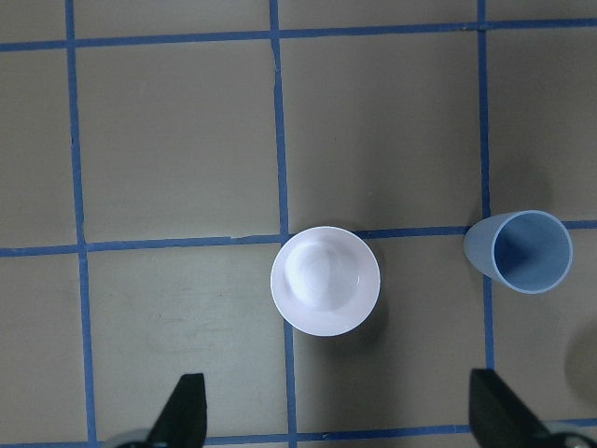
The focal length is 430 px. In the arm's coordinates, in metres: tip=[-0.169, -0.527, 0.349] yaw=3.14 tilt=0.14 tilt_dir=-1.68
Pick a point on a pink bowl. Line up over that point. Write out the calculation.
Pink bowl: at (325, 279)
Where the gripper would land: (310, 281)
Gap right in the picture ~ 0.018 m
Gap up in the picture ~ 0.001 m
Picture right, in the arm's axes = (cos(yaw), sin(yaw)) = (cos(3.14), sin(3.14)) = (-1.000, 0.002)
Picture up, in the arm's axes = (-sin(yaw), cos(yaw)) = (-0.002, -1.000)
Move = gap right * picture right + gap up * picture up = 0.018 * (-1.000, 0.002) + 0.001 * (-0.002, -1.000) = (-0.018, -0.001) m
Goal = tip + move = (-0.169, -0.527) + (-0.018, -0.001) = (-0.187, -0.528) m
Distance to move = sqrt((-0.018)**2 + (-0.001)**2) = 0.018 m
Lined up to begin with (within 0.02 m)? 0.018 < 0.02, so yes
